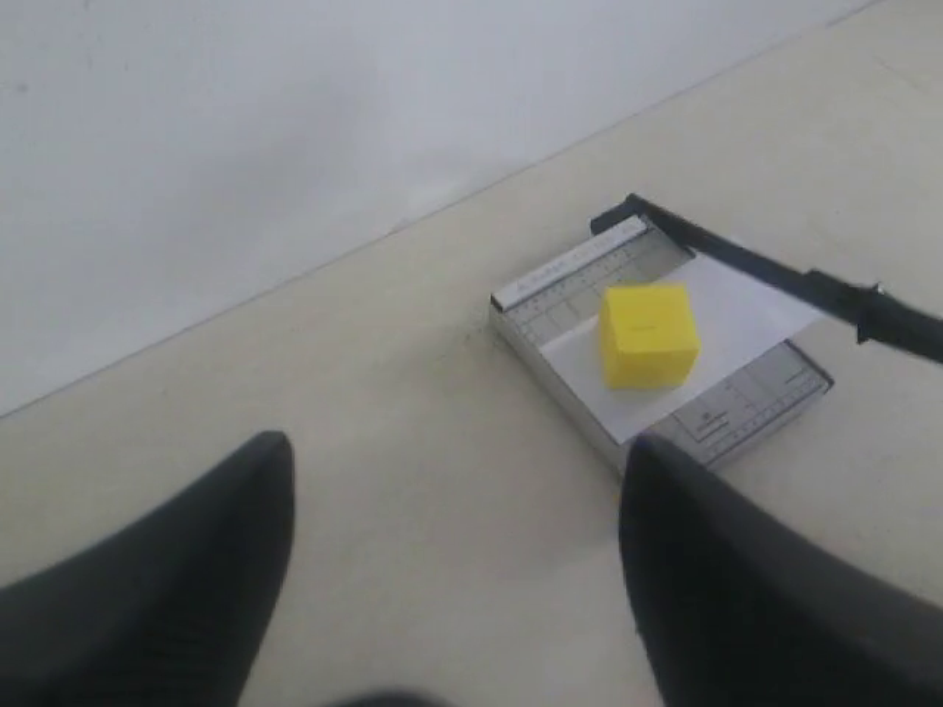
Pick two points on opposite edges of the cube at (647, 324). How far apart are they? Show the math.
True size ≈ 8.1 cm
Opposite edges: (646, 286), (651, 388)
Size in the image = √((651 - 646)² + (388 - 286)²) = 102 px
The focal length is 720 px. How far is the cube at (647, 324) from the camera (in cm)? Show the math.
Distance from the camera = focal length · true size / size in the image = 720 · 8.1 / 102 = 57.2 cm
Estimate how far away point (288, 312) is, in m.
0.680
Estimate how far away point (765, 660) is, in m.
0.075
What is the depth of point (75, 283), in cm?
56.7
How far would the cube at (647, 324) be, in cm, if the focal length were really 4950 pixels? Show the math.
Distance from the camera = focal length · true size / size in the image = 4950 · 8.1 / 102 = 393.1 cm
